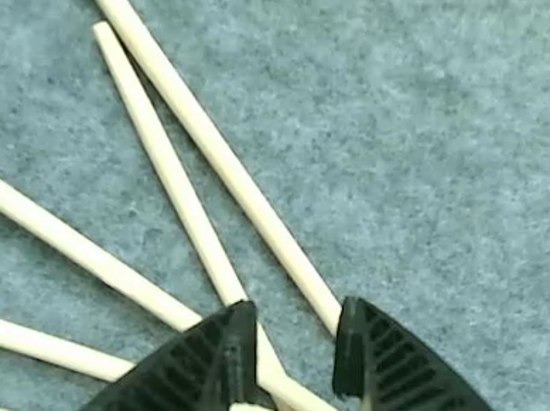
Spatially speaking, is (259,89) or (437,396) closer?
(437,396)

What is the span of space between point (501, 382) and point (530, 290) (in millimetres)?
26

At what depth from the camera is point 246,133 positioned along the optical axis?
0.490ft

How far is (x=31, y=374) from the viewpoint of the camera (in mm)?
156

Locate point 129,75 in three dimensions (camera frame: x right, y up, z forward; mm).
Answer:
(-32, 29, 143)

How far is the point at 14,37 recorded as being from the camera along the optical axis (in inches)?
5.58

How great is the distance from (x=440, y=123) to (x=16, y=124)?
9.8 cm

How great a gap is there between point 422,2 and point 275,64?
37mm

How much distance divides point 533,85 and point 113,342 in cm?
11.9

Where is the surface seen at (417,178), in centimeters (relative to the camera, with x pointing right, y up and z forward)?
(3.5, 0.7, 15.4)

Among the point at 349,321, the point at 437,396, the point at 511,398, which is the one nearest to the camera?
the point at 437,396

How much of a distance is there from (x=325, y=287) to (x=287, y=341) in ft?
0.057

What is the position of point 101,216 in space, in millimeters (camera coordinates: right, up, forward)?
(-40, -3, 151)

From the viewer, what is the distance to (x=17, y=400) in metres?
0.157

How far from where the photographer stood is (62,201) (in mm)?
149

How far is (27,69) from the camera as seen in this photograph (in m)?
0.143

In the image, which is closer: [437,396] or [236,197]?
[437,396]

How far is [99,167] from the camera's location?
0.487 ft

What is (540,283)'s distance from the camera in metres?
0.162

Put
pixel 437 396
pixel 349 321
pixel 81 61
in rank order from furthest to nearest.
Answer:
pixel 81 61 → pixel 349 321 → pixel 437 396

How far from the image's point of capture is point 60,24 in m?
0.142

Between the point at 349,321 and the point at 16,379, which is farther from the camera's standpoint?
the point at 16,379

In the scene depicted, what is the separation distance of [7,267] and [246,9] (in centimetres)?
8.1
